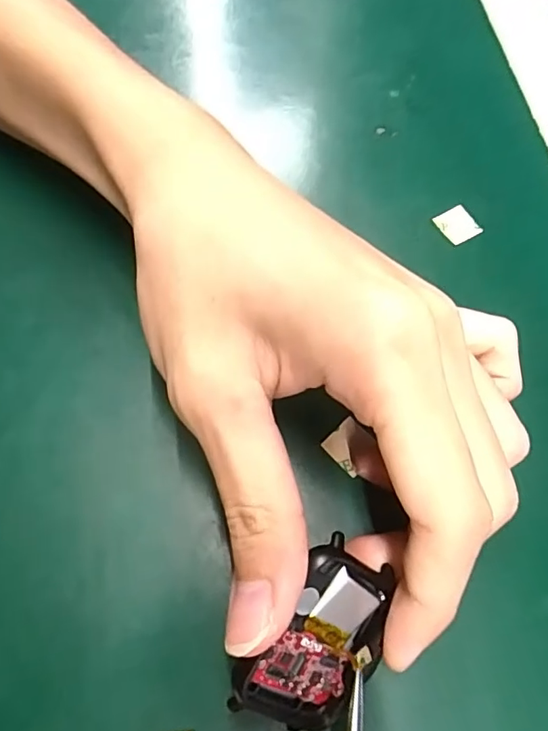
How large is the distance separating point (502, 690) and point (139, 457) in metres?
0.128

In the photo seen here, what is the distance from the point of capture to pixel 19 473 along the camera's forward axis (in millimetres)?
169

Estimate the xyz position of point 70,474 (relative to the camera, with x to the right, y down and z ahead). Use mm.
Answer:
(-66, 35, 169)

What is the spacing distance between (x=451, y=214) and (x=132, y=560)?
18.0cm

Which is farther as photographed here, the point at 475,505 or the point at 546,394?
the point at 546,394

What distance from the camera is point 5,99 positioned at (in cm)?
18.5

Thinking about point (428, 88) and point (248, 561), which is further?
point (428, 88)

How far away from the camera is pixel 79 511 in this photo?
16.4cm

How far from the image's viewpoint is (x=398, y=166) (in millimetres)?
231

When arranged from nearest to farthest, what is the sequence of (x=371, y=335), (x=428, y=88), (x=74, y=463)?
(x=371, y=335), (x=74, y=463), (x=428, y=88)

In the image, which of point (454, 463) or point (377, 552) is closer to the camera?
point (454, 463)

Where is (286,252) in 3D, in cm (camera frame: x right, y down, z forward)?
(0.3, -2.7, 12.7)

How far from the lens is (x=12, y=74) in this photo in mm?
176

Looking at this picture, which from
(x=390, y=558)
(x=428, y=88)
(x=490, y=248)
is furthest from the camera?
(x=428, y=88)

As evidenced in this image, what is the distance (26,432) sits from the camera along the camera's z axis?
6.86 inches

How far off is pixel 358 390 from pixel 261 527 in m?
0.041

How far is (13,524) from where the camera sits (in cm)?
16.2

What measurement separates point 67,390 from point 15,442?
2.3cm

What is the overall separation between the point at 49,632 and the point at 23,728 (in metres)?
0.023

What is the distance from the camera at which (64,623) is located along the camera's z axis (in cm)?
15.0

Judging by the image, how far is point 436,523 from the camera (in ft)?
0.398

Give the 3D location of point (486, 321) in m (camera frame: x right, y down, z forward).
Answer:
(0.071, -0.015, 0.175)

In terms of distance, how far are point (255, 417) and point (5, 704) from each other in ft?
0.341
